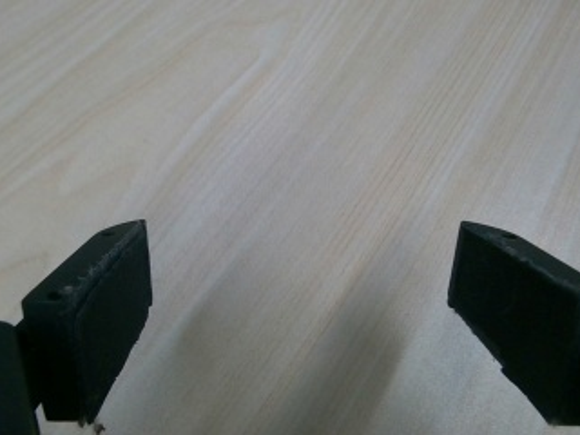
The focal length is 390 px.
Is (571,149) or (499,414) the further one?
(571,149)

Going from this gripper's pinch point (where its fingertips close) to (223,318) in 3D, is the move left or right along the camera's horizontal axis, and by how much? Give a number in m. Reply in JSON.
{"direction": "left", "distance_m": 0.023}

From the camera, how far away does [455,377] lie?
0.390ft

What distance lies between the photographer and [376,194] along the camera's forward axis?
5.60 inches

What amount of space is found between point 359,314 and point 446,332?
2.7cm

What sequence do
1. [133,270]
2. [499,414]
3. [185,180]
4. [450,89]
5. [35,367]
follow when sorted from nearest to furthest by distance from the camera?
[35,367] → [133,270] → [499,414] → [185,180] → [450,89]

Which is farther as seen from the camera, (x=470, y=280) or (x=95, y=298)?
(x=470, y=280)

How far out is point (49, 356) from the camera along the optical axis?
0.062m

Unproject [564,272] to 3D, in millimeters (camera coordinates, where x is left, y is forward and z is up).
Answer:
(-49, 73, -10)

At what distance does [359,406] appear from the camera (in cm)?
11.4

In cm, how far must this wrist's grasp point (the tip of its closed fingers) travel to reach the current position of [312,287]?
2.1

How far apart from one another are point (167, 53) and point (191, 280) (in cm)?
10.1

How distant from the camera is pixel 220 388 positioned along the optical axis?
0.114 m

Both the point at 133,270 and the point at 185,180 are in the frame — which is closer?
the point at 133,270

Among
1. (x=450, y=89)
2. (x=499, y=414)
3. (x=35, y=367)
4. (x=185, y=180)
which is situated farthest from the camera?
(x=450, y=89)

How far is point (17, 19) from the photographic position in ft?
0.559

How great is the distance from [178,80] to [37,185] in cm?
6.8

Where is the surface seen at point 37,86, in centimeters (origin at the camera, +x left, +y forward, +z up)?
(10.4, 15.5, 5.4)

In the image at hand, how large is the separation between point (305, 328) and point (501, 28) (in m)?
0.160

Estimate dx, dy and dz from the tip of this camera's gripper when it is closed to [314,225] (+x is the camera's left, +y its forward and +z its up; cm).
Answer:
(-0.6, 2.2, 0.5)

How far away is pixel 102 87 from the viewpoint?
15.6cm

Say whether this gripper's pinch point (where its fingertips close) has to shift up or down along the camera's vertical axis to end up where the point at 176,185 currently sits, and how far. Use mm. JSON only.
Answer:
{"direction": "up", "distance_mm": 19}

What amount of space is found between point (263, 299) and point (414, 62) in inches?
4.69

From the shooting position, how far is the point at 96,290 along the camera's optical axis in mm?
69

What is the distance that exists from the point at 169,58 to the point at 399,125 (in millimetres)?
99

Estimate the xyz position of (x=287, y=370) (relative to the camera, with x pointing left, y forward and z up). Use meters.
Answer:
(0.001, 0.117, -0.045)

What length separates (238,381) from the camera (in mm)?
115
